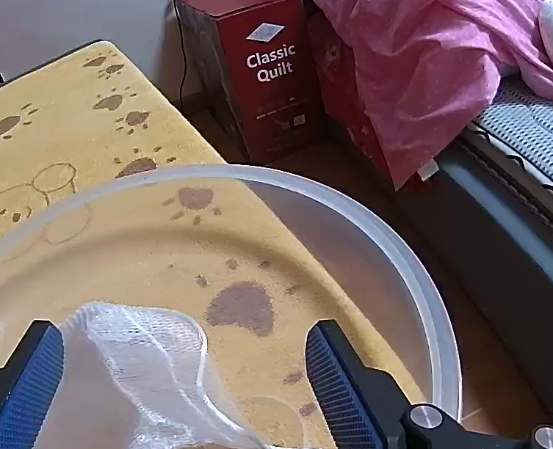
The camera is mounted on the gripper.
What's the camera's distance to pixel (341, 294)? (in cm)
19.6 cm
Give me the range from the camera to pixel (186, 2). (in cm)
141.1 cm
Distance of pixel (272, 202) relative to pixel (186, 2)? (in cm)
143.1 cm
